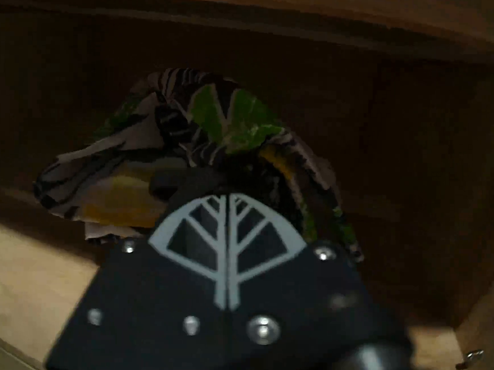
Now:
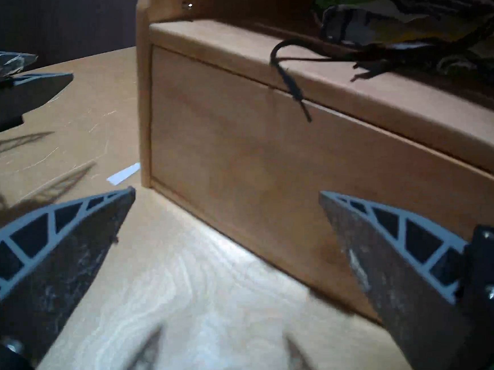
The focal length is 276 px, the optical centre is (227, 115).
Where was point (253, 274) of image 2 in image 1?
out of view
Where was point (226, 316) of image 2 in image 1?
out of view
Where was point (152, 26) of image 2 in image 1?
out of view
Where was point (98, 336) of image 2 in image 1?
out of view
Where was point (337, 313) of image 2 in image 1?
out of view
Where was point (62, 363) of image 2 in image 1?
out of view
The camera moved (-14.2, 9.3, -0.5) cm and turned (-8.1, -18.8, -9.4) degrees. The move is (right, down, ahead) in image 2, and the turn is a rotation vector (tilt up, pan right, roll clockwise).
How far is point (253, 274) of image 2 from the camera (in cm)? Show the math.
Match in image 1: out of view, so can't triangulate
Depth by eye ≈ 22.1 cm
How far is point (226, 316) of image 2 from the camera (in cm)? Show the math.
Match in image 1: out of view, so can't triangulate
Depth by eye ≈ 18.9 cm
